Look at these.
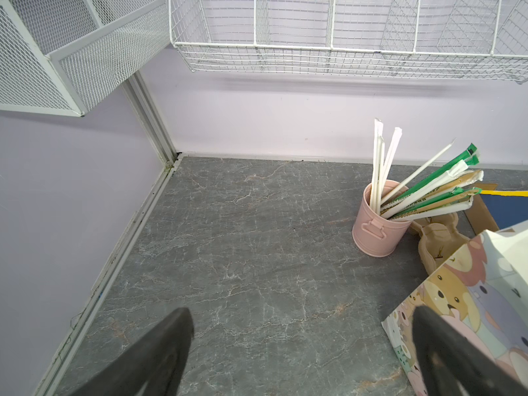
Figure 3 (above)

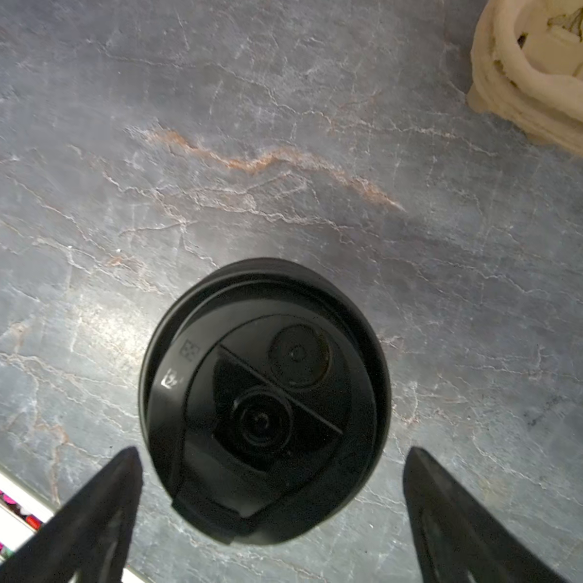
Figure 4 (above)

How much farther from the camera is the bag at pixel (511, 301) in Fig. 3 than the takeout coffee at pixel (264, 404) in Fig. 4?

0.063 meters

